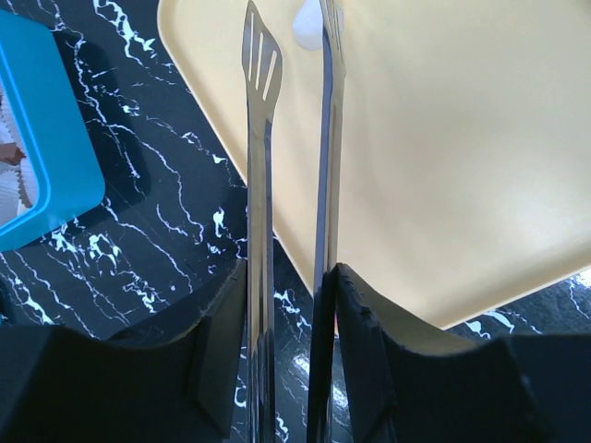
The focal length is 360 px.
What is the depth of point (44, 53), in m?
0.320
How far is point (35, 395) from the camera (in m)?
0.034
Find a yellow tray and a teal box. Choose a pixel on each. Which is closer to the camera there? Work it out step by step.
Yellow tray: pixel (466, 173), depth ~ 21.1 cm
Teal box: pixel (38, 89), depth ~ 30.2 cm
Comparison: 21.1 < 30.2
Closer: yellow tray
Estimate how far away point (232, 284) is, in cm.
11.4
